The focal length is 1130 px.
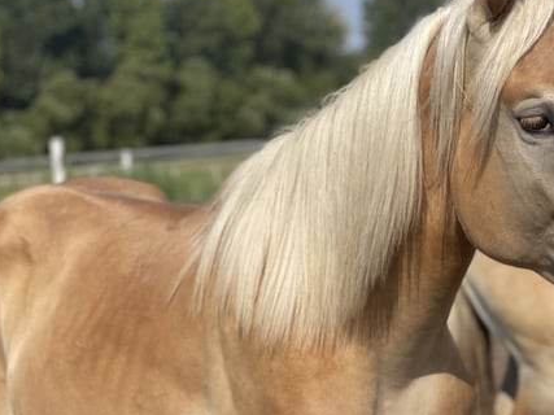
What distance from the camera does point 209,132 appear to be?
1829 inches

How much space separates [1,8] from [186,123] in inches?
565

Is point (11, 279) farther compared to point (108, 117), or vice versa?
point (108, 117)

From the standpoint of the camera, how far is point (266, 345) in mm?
2219

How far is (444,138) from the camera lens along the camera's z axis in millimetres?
2051

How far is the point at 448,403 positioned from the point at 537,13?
810 mm

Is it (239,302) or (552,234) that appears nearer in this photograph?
(552,234)

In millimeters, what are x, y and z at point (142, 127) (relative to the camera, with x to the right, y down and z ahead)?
(-5244, -3105, 44445)

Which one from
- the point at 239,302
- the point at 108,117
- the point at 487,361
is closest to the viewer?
the point at 239,302

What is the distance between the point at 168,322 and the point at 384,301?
55 cm

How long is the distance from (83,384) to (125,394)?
0.17 metres

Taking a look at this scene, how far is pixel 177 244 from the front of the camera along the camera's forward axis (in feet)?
8.84

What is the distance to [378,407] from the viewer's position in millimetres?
2183

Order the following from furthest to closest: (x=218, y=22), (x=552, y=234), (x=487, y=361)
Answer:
1. (x=218, y=22)
2. (x=487, y=361)
3. (x=552, y=234)

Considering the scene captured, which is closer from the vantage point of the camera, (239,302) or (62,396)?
(239,302)

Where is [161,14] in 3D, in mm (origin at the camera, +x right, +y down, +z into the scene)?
(-5937, -9936, 58916)

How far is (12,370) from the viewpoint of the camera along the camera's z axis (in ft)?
9.65

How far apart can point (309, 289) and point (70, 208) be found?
1173 millimetres

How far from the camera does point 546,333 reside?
409 centimetres

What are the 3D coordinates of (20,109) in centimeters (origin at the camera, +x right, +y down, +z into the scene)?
(-1178, -449, 5279)

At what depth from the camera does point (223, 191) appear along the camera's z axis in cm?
259

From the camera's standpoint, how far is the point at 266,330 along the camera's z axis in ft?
7.30

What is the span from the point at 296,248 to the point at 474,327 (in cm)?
222
